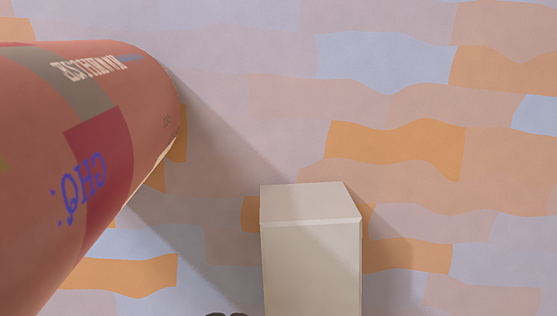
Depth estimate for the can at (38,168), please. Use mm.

64 mm

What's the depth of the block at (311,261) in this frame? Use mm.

149 mm

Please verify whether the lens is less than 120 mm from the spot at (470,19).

No

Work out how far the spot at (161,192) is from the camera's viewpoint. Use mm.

182 mm

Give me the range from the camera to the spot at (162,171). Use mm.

180 mm

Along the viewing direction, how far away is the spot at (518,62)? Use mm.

174 mm

